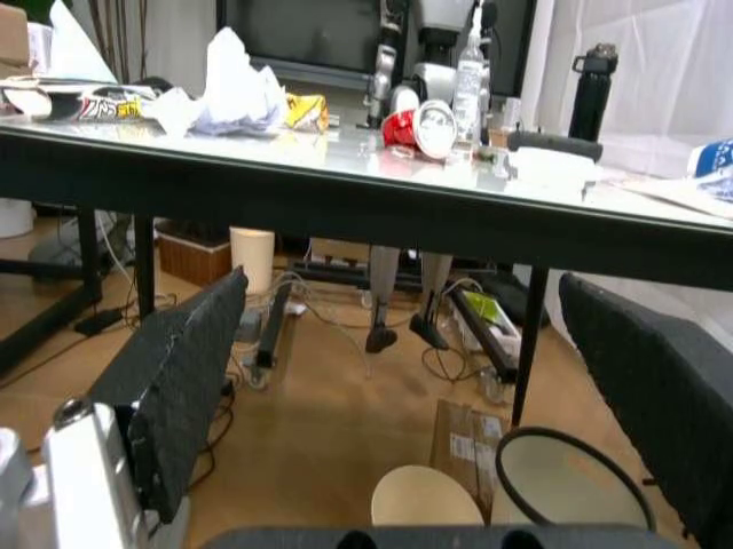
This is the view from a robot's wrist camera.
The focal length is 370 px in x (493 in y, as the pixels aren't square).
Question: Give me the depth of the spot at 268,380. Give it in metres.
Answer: Approx. 1.433 metres.

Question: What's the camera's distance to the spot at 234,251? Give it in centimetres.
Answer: Approx. 202.7 centimetres.

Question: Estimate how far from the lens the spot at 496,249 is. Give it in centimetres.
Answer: Approx. 32.0 centimetres.

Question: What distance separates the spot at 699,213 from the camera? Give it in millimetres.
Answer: Approx. 354 millimetres.

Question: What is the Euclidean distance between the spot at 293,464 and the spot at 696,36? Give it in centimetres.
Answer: Approx. 184.4 centimetres.

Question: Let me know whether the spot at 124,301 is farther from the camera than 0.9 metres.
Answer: Yes.

